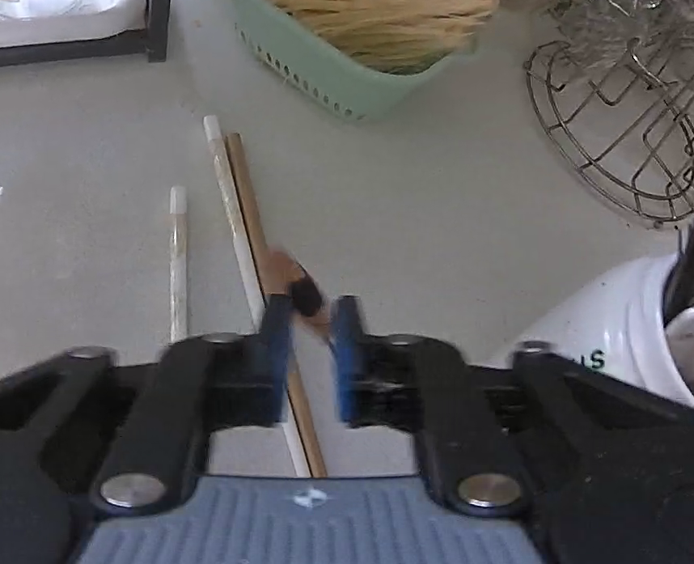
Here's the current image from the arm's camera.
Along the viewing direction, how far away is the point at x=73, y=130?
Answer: around 10.9 in
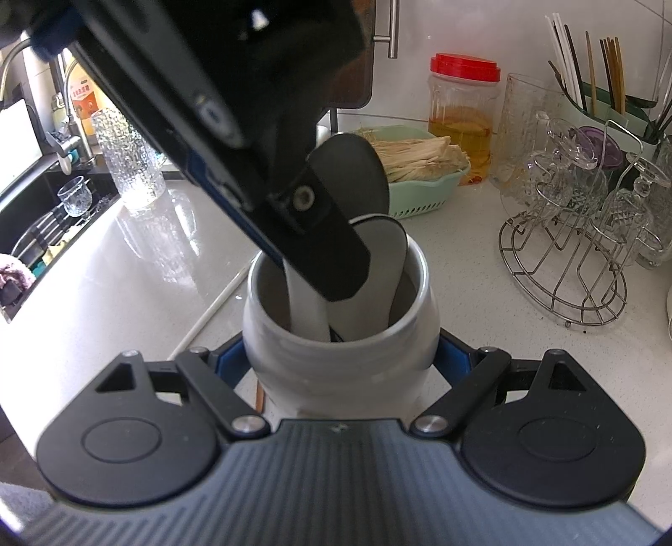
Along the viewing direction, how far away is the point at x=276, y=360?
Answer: around 3.6 in
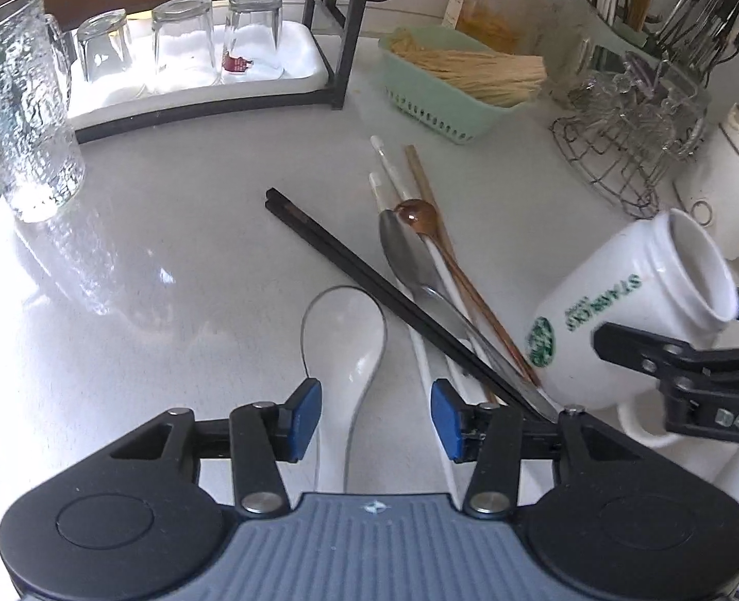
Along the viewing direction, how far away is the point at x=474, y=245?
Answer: around 10.6 in
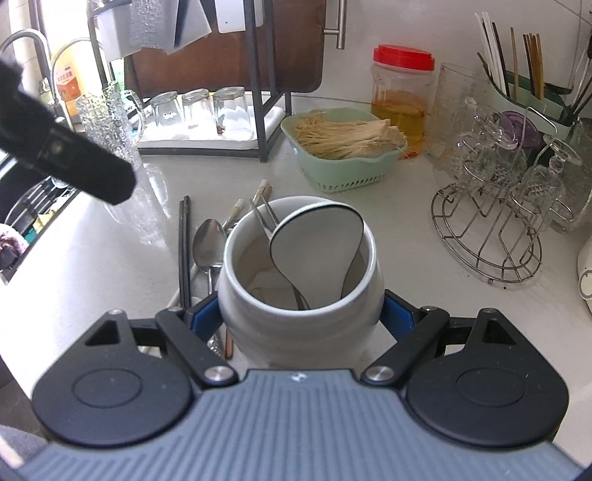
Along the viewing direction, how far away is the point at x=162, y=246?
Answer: around 10.9 in
